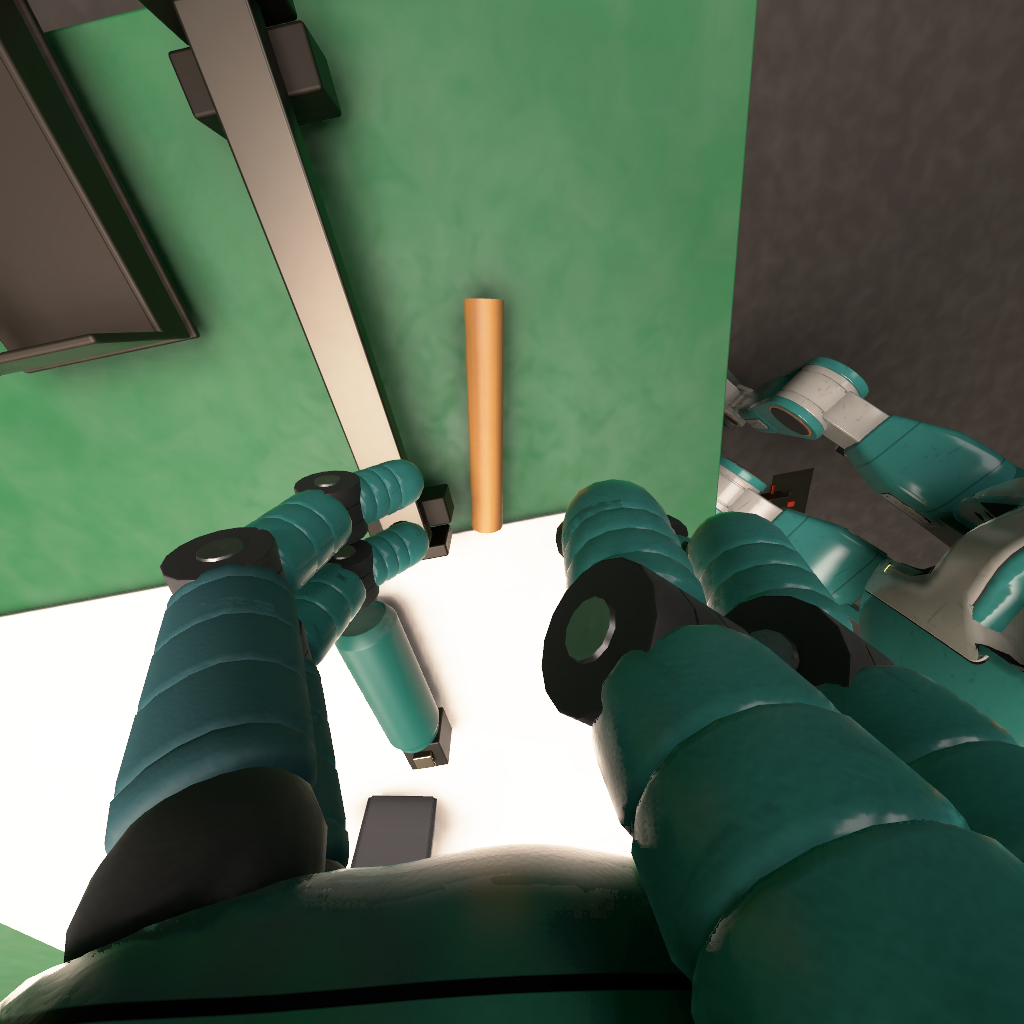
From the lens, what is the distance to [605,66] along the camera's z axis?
220mm

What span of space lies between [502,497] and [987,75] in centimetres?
141.3

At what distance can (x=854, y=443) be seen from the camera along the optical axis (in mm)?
607

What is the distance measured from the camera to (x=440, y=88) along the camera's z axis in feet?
0.723

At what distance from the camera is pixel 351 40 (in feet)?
0.689

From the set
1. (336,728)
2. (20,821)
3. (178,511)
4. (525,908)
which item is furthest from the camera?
(20,821)

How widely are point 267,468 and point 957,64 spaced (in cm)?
149.7

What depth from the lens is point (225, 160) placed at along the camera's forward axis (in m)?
0.230

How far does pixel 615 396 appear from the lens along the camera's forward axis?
0.307 m

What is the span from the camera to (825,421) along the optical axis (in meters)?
0.617

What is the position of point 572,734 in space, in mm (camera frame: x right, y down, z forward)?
(82, 300, 502)

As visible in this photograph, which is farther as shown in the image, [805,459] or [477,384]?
[805,459]

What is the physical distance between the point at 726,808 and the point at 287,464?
0.367 m

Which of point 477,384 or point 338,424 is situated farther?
point 338,424

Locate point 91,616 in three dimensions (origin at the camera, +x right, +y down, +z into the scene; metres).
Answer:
(-0.422, 0.105, 0.373)

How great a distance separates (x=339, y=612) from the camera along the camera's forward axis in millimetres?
96

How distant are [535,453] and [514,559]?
108mm

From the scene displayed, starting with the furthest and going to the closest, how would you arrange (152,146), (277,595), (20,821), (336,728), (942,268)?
1. (942,268)
2. (20,821)
3. (336,728)
4. (152,146)
5. (277,595)

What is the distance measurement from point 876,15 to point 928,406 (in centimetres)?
91.2

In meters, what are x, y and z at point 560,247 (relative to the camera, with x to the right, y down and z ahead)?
(0.034, -0.184, 0.259)

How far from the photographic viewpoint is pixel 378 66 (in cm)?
21.5

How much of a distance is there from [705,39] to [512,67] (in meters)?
0.113

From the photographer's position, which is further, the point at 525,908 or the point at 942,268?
the point at 942,268
